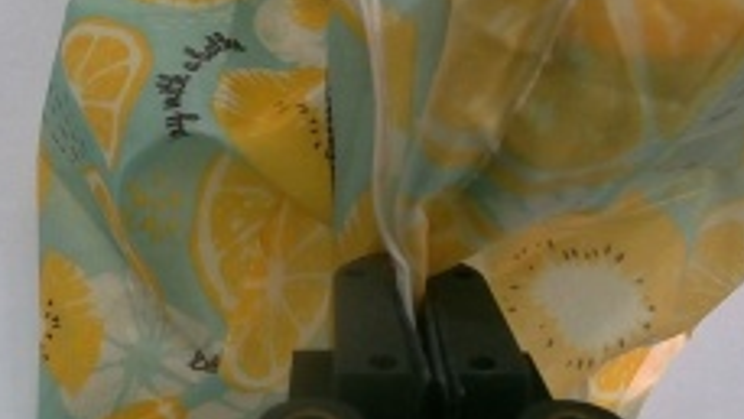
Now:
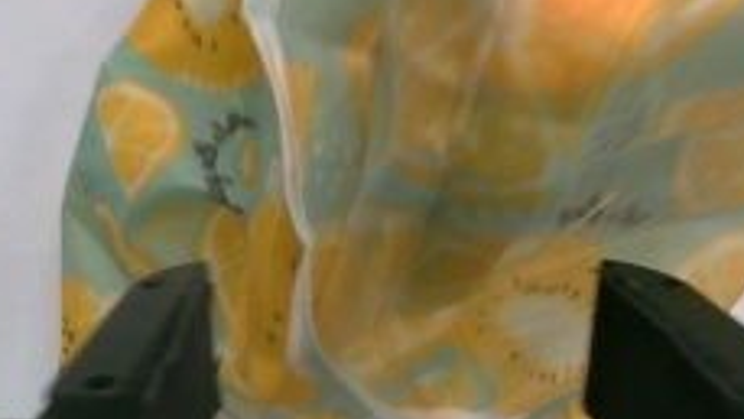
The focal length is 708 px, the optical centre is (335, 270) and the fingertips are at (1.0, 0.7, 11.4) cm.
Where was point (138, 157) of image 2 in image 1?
[104, 111]
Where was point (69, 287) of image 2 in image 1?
[54, 266]
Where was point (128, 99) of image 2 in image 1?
[90, 39]
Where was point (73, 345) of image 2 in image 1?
[59, 331]
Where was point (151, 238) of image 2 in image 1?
[142, 208]
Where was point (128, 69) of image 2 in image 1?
[93, 5]
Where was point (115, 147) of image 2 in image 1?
[85, 105]
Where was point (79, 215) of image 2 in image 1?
[69, 186]
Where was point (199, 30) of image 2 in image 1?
out of view
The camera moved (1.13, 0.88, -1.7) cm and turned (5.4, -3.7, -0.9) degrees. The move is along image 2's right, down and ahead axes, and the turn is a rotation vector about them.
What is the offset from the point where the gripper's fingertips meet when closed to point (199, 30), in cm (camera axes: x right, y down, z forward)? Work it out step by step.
Same point in image 1: out of view, so can't triangulate
Depth by eye ~ 16.8 cm
Right of the camera = (x - centre x) * depth / focal length = (199 - 335) * 16.8 / 708 = -3.2 cm
Down from the camera = (y - centre y) * depth / focal length = (30 - 270) * 16.8 / 708 = -5.7 cm
Offset = (right, down, depth) - fingertips = (-3.2, -5.7, 16.8) - (1.0, 0.7, 11.4) = (-4.2, -6.4, 5.4) cm
Between the fingers? no
